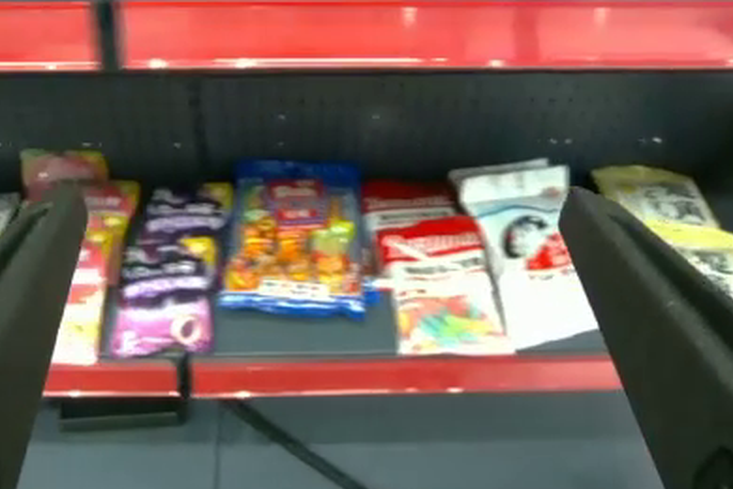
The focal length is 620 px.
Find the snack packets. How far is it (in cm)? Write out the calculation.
Location: (282, 243)
Edges: (231, 234), (359, 241)
Span in the image = √((359 − 231)² + (241 − 234)²) = 128 px
Real span ≈ 15.2 cm
Distance = focal length × real span ÷ span in the image = 620 × 15.2 ÷ 128 = 73.6 cm
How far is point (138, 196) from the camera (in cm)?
81.5
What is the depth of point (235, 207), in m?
0.765
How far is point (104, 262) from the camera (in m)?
0.708
